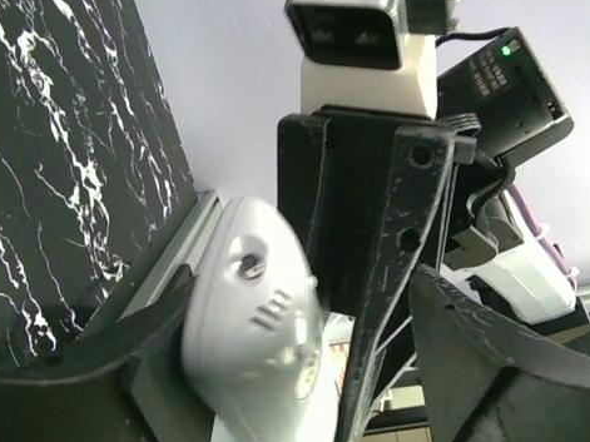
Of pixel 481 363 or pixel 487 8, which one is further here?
pixel 487 8

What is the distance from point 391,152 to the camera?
0.19 m

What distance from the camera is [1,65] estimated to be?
1.146 feet

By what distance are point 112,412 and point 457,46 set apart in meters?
0.68

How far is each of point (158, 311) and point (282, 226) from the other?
0.110ft

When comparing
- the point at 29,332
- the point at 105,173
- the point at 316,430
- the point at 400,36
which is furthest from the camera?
the point at 105,173

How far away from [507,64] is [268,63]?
19.38 inches

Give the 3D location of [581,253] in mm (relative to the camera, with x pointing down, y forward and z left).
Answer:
(54, 777, -475)

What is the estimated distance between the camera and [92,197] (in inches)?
16.98

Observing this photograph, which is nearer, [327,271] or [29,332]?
[327,271]

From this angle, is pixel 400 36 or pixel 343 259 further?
pixel 343 259

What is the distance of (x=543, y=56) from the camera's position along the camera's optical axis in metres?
0.65

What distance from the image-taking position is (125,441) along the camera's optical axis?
71mm

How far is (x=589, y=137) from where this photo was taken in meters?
0.69

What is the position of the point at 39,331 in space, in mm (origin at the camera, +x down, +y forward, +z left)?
(74, 339, 171)

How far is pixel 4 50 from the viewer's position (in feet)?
1.16

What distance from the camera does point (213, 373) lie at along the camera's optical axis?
101 millimetres

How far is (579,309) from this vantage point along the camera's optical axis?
17.90 inches

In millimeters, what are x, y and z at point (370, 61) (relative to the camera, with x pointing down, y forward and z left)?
(-64, 193, -30)

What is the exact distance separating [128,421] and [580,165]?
797 mm

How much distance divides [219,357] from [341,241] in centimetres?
12.3

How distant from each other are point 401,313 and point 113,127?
0.39 meters

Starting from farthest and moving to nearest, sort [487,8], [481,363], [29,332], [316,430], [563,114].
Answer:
[487,8], [29,332], [563,114], [316,430], [481,363]
